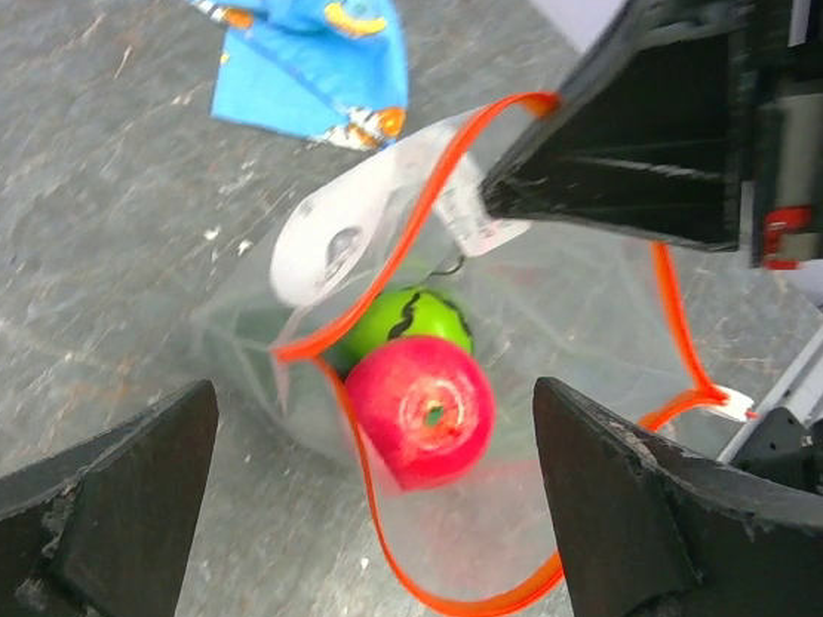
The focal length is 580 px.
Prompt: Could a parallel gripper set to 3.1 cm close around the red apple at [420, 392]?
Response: No

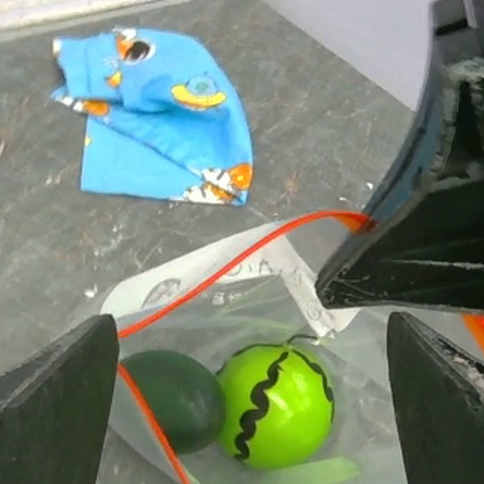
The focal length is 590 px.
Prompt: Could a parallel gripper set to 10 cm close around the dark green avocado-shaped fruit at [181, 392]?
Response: Yes

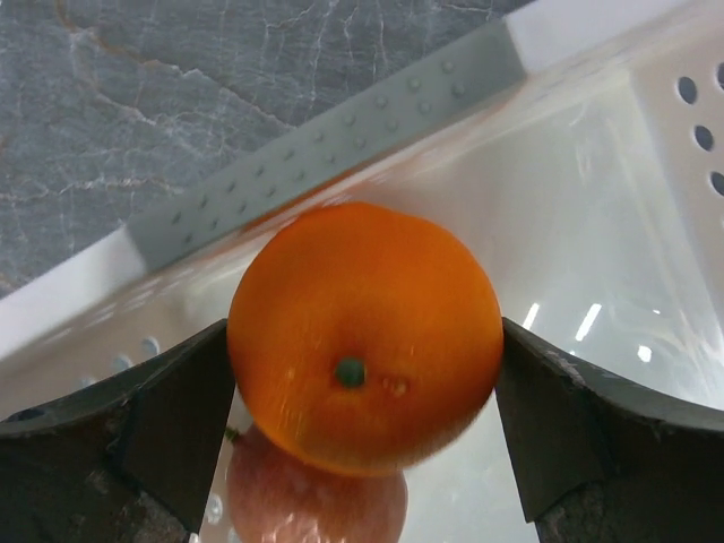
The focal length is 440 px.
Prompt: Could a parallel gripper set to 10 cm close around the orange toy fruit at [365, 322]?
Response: Yes

